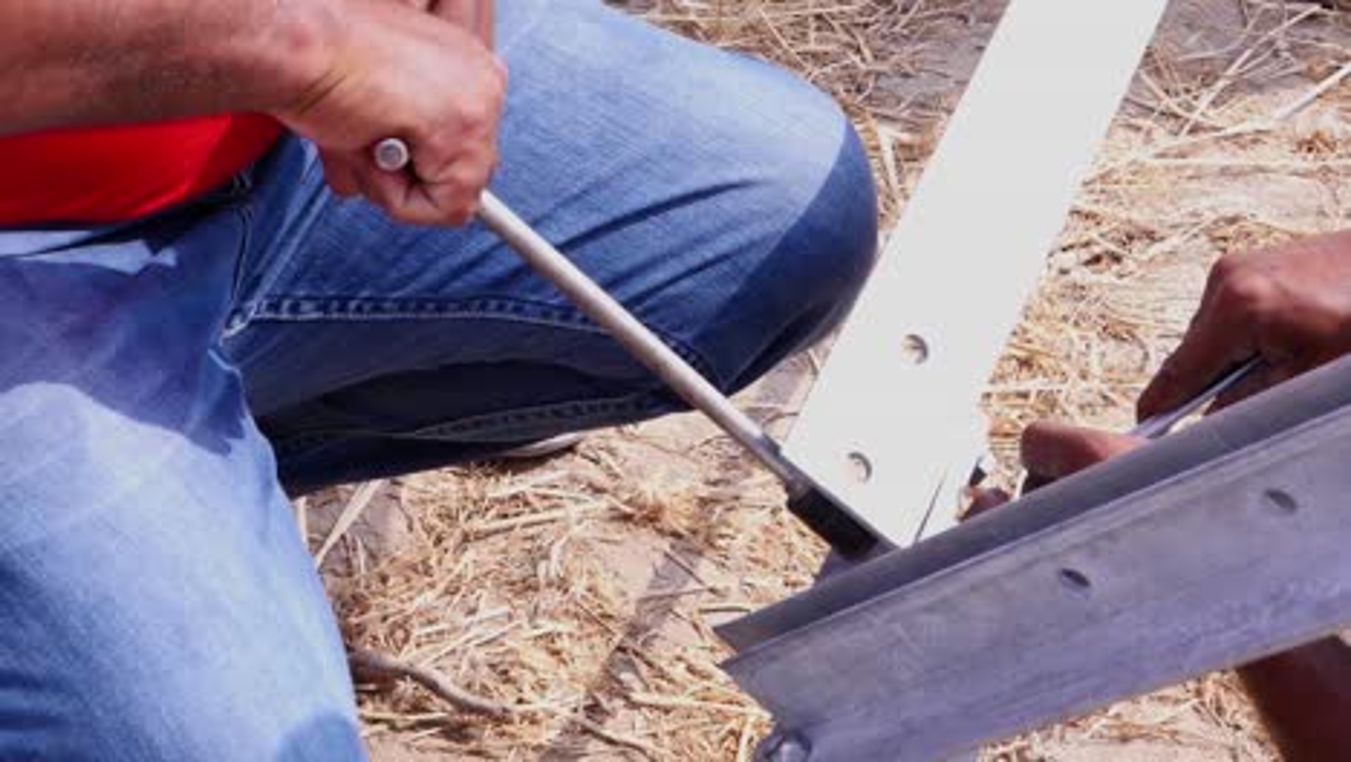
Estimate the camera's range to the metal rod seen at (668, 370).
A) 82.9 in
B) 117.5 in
A) 82.9 in
